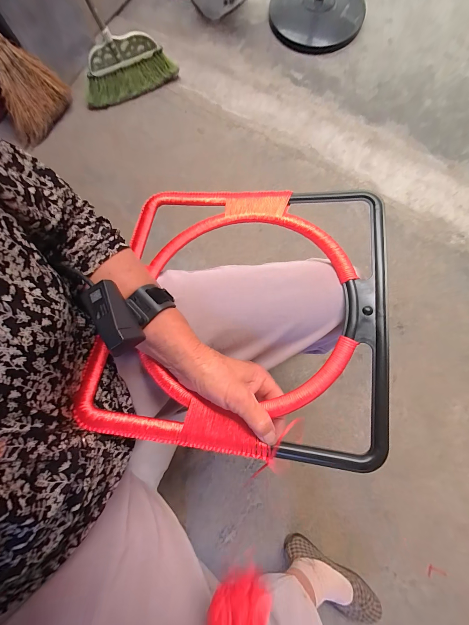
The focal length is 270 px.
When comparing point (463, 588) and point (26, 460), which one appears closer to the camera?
point (26, 460)

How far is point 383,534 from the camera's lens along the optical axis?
2.382ft

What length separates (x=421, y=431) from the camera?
30.21 inches

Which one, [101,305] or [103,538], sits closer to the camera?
[101,305]

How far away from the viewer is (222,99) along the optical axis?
3.710ft

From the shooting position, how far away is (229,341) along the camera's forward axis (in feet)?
1.050

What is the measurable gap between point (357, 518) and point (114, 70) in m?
1.722

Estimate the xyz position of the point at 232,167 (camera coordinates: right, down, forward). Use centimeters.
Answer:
(-0.6, -58.1, 106.3)

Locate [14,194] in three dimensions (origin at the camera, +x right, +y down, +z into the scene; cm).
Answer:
(-17.8, -9.5, 21.5)

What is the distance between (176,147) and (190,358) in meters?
1.149

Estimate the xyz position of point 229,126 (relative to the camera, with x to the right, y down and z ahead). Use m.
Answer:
(-0.019, -0.743, 1.063)

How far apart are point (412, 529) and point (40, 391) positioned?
0.988m

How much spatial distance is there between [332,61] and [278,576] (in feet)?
5.777

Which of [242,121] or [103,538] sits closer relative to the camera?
[103,538]

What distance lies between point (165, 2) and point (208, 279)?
5.799ft

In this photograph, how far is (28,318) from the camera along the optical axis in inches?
7.95

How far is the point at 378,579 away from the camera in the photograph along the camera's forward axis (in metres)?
0.701

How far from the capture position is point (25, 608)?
279 millimetres

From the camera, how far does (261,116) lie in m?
1.093

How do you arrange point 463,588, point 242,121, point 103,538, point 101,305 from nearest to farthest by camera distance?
point 101,305 → point 103,538 → point 463,588 → point 242,121

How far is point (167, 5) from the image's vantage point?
1.333 meters

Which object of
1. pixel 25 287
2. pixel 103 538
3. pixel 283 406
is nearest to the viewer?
pixel 25 287

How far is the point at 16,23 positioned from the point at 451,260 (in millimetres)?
1591
